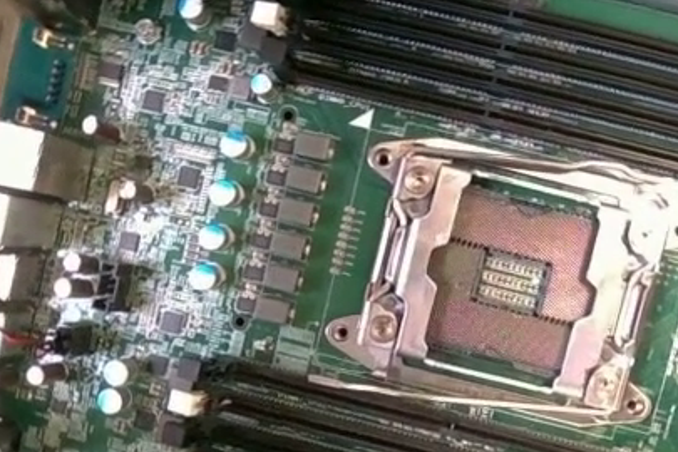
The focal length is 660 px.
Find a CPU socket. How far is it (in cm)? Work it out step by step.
Pixel: (514, 272)
Endpoints: (378, 260), (647, 301)
Size in the image = √((647 − 378)² + (301 − 260)²) = 272 px
Actual size ≈ 8.2 cm
Depth = focal length × actual size / size in the image = 660 × 8.2 / 272 = 19.9 cm
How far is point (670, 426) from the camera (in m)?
0.202
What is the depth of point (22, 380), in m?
0.214
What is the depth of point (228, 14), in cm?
20.4
